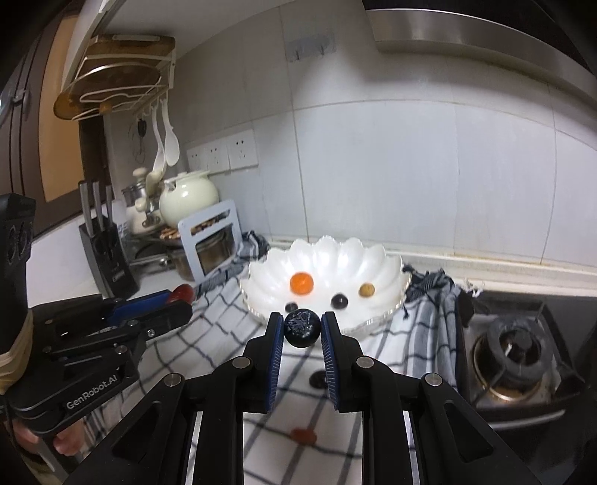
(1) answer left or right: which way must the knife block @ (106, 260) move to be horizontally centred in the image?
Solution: Right
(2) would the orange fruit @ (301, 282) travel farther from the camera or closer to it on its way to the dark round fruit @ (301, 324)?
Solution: Closer
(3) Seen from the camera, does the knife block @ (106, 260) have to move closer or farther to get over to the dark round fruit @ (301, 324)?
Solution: Closer
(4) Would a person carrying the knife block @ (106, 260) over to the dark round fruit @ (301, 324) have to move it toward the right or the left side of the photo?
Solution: Right
